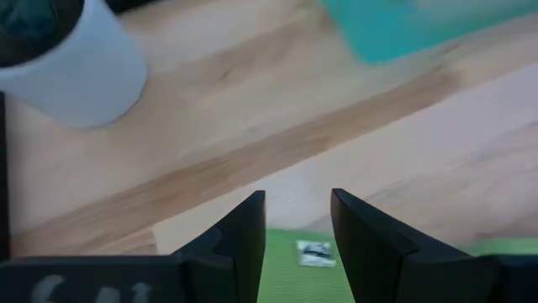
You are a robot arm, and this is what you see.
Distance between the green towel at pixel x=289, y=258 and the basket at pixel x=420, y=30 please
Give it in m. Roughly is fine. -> approx. 0.21 m
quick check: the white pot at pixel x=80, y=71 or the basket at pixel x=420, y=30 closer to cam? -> the white pot
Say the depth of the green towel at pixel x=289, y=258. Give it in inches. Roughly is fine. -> approx. 7 in
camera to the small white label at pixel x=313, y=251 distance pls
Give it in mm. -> approx. 172 mm
